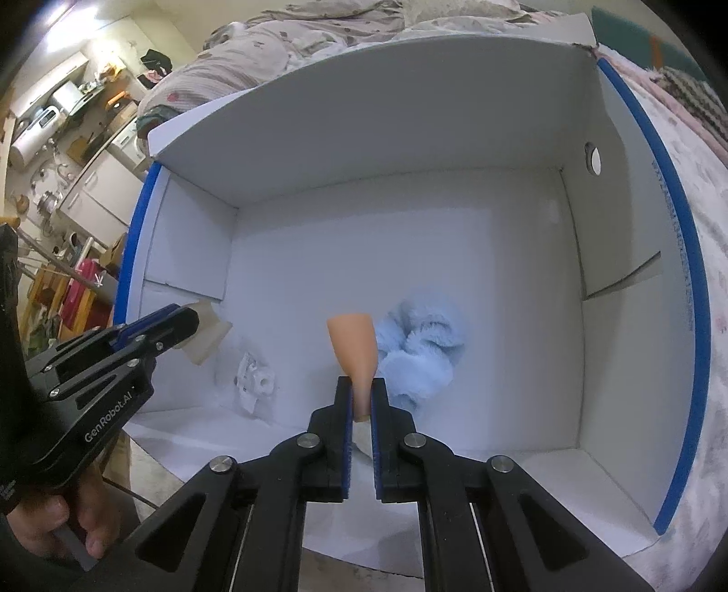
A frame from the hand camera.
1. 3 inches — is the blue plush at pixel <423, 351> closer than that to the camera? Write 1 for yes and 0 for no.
0
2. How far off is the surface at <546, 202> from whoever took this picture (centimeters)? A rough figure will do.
17 centimeters
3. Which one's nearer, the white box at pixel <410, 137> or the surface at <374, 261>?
the white box at pixel <410, 137>
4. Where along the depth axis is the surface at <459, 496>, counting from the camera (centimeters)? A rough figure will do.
5 centimeters
